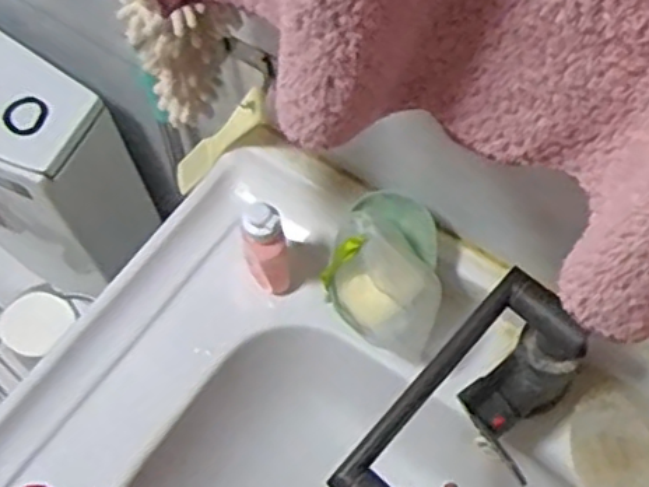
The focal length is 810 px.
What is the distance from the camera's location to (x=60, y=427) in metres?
0.675

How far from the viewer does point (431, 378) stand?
1.795 feet

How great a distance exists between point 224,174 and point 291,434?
0.818 feet

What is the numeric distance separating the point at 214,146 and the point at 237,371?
0.222 metres

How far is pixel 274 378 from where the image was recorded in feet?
2.370

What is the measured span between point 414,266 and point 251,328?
0.170 meters

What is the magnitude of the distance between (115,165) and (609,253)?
3.186 ft

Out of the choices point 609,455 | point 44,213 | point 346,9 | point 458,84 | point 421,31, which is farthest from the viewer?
point 44,213

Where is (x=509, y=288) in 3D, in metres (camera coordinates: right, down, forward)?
(0.129, 0.032, 0.562)

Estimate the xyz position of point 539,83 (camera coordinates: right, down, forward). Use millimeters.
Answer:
(85, -64, 320)

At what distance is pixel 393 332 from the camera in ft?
2.198

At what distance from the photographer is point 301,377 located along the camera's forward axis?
73.1 centimetres

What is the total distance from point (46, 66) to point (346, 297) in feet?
1.529

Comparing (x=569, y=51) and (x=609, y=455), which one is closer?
(x=569, y=51)

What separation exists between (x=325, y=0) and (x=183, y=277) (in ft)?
1.581

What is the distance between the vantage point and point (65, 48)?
0.923 m

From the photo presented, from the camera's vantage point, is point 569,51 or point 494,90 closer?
point 569,51

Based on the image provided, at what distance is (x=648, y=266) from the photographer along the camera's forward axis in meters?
0.283

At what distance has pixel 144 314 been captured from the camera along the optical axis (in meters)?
0.723

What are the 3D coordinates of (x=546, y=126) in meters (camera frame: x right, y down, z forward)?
(0.093, -0.049, 0.339)

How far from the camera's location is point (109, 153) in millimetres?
1157

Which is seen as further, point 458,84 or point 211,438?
point 211,438

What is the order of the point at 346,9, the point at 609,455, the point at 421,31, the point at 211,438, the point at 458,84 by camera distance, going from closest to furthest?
the point at 346,9 < the point at 421,31 < the point at 458,84 < the point at 609,455 < the point at 211,438
